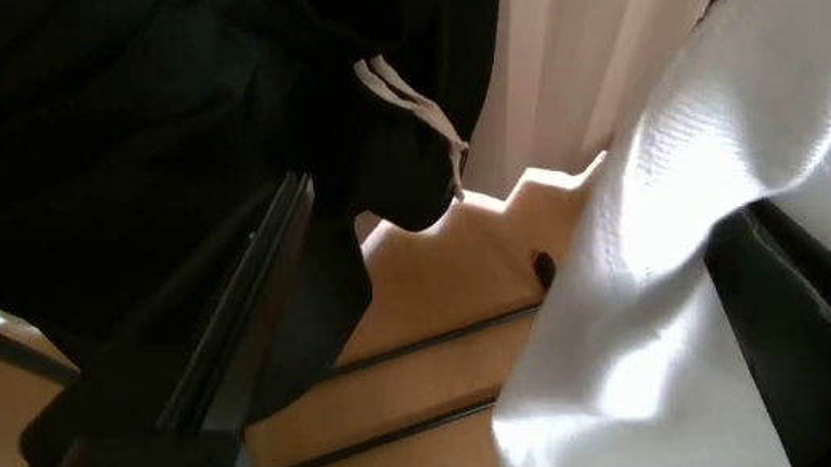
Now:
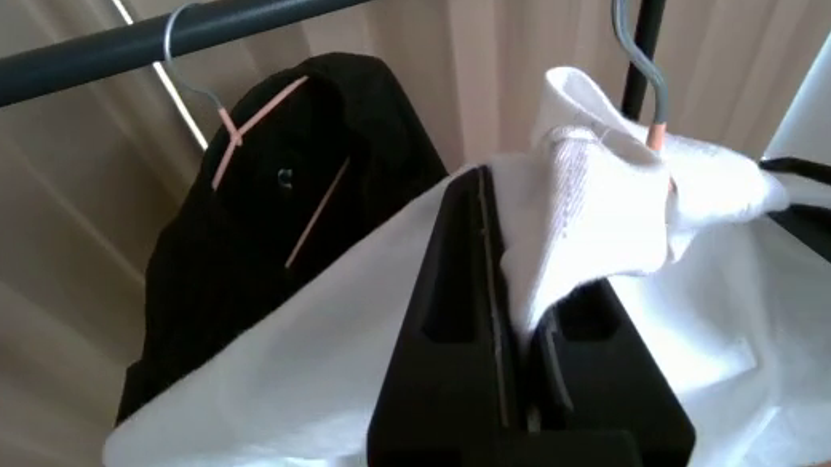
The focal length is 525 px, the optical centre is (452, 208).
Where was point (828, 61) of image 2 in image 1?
out of view
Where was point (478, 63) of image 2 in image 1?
out of view
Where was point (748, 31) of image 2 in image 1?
out of view
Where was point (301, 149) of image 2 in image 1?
out of view
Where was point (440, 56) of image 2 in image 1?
out of view
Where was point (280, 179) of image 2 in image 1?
out of view
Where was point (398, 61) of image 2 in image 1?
out of view
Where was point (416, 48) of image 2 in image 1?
out of view
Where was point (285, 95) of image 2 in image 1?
out of view
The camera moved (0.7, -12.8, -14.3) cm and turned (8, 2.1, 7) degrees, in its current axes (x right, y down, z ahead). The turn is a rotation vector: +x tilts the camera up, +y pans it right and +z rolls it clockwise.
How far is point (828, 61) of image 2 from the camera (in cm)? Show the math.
In image 1: out of view, so can't triangulate
Estimated depth ≈ 110.4 cm
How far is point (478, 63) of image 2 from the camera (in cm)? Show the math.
In image 1: out of view, so can't triangulate
Estimated depth ≈ 81.2 cm
